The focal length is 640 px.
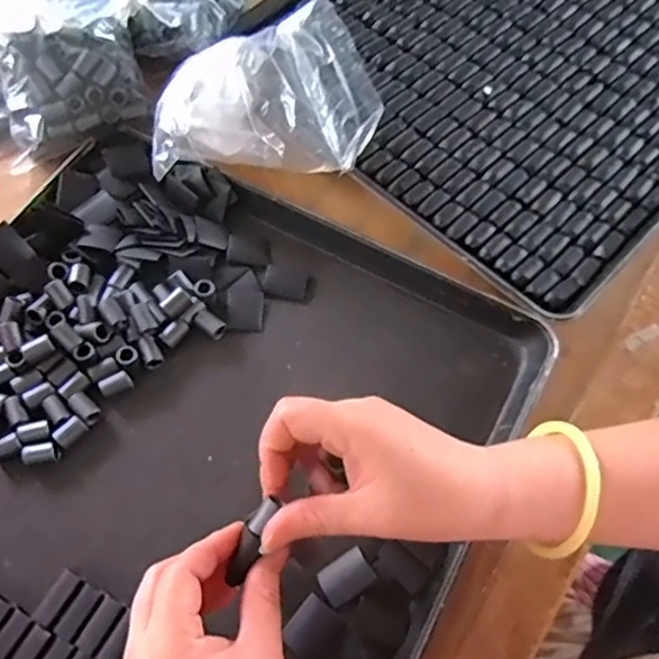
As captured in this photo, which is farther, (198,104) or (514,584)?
(198,104)

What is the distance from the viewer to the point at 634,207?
1.691 feet

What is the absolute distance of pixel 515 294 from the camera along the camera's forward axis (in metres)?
0.464

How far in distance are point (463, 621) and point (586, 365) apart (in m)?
0.204

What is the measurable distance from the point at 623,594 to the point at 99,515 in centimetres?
40.1

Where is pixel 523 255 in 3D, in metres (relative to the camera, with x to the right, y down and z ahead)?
(0.148, -0.056, 0.492)

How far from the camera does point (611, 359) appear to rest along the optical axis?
0.481 meters

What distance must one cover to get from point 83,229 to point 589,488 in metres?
0.385

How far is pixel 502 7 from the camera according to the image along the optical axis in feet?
2.013

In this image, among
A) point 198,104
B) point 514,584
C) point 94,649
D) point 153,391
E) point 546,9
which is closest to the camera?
point 94,649

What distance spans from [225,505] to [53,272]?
0.678ft

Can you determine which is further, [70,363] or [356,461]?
[70,363]

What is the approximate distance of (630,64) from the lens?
1.920 ft

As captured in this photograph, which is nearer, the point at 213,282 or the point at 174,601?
the point at 174,601

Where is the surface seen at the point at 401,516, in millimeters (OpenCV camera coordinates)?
(34, 90, 300)

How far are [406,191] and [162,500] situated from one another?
0.977 ft

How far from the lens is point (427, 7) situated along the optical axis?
0.610 m

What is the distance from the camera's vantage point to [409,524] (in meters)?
0.300

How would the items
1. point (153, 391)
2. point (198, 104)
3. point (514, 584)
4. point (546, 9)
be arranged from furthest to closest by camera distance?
point (546, 9), point (198, 104), point (153, 391), point (514, 584)

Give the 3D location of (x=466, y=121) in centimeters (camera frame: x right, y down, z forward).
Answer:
(11.6, -17.4, 55.1)

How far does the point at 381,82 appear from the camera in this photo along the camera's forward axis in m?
0.567

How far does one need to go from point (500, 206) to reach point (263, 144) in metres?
0.192

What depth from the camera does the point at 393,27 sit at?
59.8 centimetres
